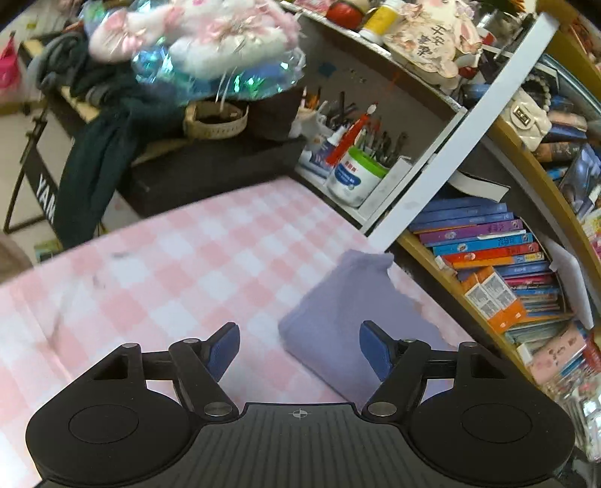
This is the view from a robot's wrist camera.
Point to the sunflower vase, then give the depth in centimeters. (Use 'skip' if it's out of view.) skip
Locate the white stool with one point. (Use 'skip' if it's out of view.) skip
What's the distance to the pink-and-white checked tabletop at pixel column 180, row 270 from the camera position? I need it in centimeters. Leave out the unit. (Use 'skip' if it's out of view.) 21.0
